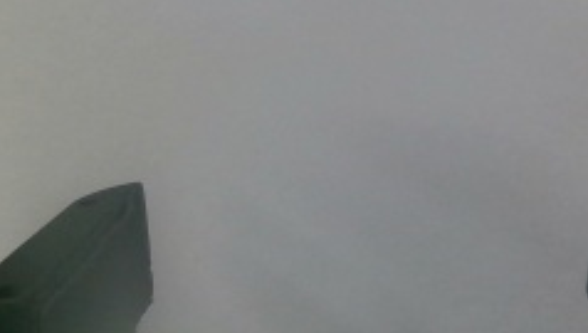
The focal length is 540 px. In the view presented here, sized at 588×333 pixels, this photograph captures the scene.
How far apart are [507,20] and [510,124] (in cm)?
6.4

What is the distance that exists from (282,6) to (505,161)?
12.5 cm

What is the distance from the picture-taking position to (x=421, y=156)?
0.184 metres

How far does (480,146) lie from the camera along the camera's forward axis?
0.607 ft

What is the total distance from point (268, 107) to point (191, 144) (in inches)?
1.27

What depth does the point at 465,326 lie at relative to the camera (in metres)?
0.144

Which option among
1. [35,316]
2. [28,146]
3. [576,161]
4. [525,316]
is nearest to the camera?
[35,316]

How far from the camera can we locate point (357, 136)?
0.192 m

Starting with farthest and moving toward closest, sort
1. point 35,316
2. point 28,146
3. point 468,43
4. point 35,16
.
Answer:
point 35,16 → point 468,43 → point 28,146 → point 35,316

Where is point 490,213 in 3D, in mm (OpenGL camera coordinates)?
(63, -15, -167)

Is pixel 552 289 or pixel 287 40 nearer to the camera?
pixel 552 289

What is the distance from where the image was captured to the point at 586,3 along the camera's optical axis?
0.235 m

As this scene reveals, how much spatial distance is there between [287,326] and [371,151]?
2.73 inches

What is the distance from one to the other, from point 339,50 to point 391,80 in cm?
2.8

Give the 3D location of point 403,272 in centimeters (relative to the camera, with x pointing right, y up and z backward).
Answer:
(3.3, -3.1, -15.6)

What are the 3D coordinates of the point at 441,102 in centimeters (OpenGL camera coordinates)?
(5.6, 2.4, -20.1)

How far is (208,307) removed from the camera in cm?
15.4

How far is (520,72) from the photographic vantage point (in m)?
0.209

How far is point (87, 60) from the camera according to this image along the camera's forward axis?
0.756 ft

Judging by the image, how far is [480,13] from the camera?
9.24 inches

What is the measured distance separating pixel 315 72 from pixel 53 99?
0.340 feet

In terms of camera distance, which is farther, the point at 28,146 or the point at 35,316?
the point at 28,146
